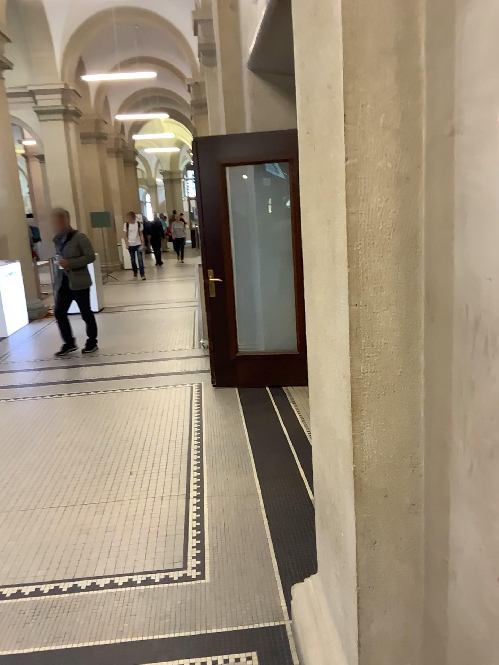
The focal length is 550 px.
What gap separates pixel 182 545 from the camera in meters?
2.65

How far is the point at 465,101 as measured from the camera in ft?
3.19

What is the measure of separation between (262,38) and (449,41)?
10.1 ft

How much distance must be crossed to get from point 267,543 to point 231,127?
11.7ft

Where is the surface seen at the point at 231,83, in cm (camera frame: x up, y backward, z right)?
(218, -488, -17)

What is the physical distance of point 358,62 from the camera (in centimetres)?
114

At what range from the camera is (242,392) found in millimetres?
4844

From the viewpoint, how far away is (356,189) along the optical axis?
1.20 metres

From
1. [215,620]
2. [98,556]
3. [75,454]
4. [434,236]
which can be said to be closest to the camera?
[434,236]

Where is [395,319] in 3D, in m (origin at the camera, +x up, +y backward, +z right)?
(0.03, -1.27, 0.33)

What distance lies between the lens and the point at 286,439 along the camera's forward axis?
12.4 ft

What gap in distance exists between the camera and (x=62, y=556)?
8.61ft

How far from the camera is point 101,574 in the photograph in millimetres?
2473

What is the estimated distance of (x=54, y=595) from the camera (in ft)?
7.74

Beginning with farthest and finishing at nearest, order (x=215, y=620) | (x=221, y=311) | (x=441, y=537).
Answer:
(x=221, y=311) > (x=215, y=620) > (x=441, y=537)

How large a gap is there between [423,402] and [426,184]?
0.49m

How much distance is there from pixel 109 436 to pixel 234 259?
189 centimetres

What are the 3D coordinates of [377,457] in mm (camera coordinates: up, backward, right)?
(-304, -1327, 303)

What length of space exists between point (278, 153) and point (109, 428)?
2565mm

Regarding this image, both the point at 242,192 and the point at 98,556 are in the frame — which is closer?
the point at 98,556

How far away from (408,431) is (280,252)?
3645 mm

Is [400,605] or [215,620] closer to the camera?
[400,605]

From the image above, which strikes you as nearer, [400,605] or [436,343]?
[436,343]
